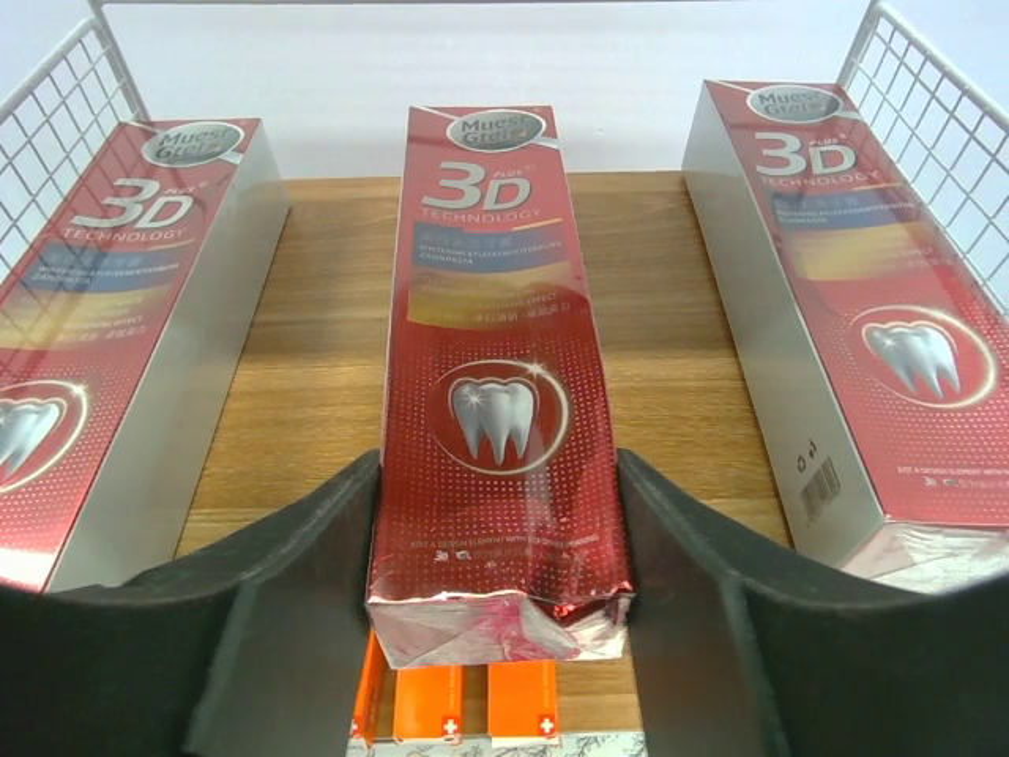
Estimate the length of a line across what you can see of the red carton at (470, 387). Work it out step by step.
Actual size ≈ 5.2 cm
Edge pixels: (387, 387), (604, 387)
Size in pixels = 604 - 387 = 217 px
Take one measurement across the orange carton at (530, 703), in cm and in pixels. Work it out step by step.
Actual size ≈ 3.5 cm
Edge pixels: (489, 705), (555, 702)
Size in pixels = sqrt((555 - 489)^2 + (705 - 702)^2) = 66 px
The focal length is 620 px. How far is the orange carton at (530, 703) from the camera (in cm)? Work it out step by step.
Depth = focal length * actual size / size in pixels = 620 * 3.5 / 66 = 32.9 cm
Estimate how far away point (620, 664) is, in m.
0.372
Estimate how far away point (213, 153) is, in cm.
22.3
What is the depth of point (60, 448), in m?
0.143
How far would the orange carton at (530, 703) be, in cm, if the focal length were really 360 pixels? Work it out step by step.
Depth = focal length * actual size / size in pixels = 360 * 3.5 / 66 = 19.1 cm
